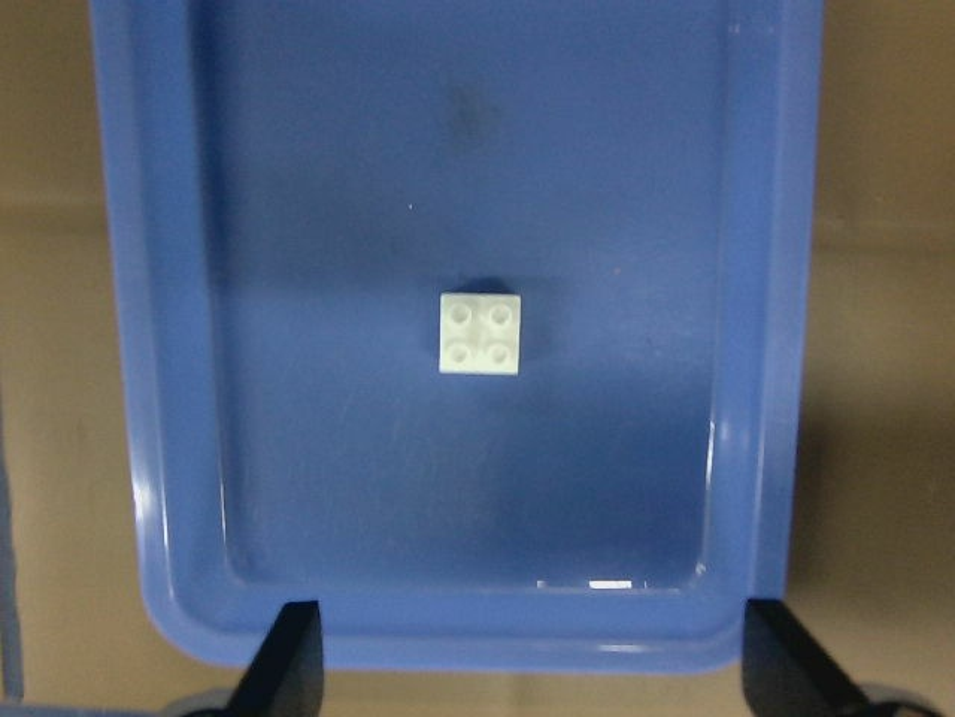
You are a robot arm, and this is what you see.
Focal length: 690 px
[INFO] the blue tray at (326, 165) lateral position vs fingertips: Left: 3.1 inches.
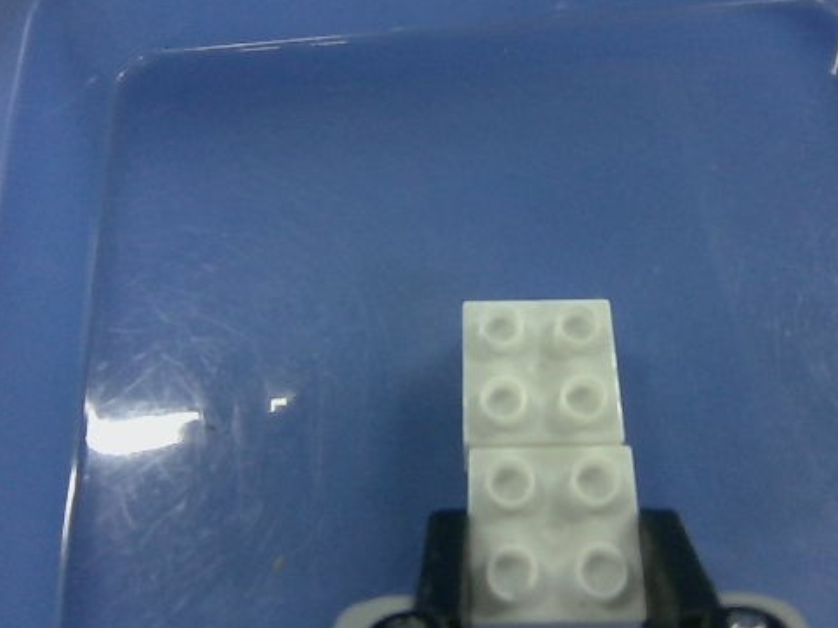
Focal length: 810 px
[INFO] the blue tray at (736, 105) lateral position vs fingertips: Right: 2.2 inches.
